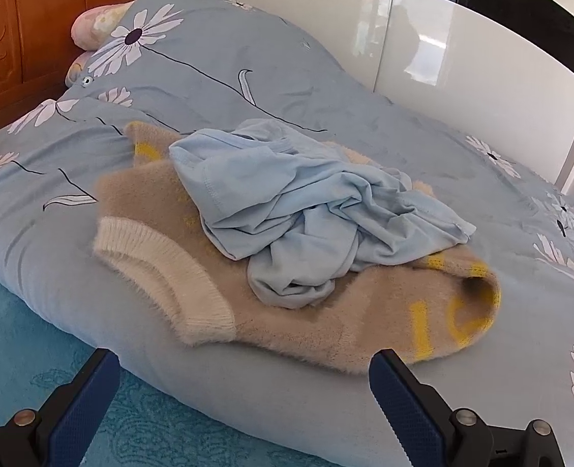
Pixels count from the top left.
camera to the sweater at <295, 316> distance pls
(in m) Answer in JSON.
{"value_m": 0.222}
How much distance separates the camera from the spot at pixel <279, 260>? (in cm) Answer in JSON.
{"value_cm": 26.3}
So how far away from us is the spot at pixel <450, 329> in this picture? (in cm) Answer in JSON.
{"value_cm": 24.2}
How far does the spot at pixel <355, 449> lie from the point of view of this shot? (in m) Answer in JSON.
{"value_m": 0.181}
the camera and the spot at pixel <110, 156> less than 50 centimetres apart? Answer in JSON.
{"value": true}
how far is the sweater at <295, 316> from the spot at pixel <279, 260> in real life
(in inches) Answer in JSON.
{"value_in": 2.3}
